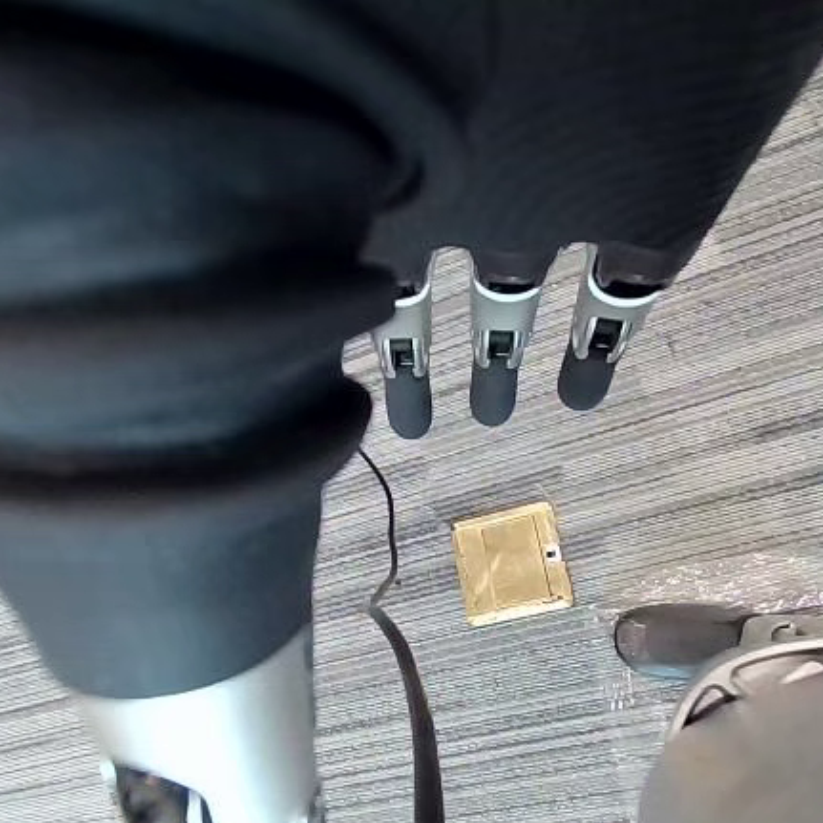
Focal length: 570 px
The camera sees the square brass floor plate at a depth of 581 millimeters.
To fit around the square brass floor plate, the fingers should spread 107 millimeters.
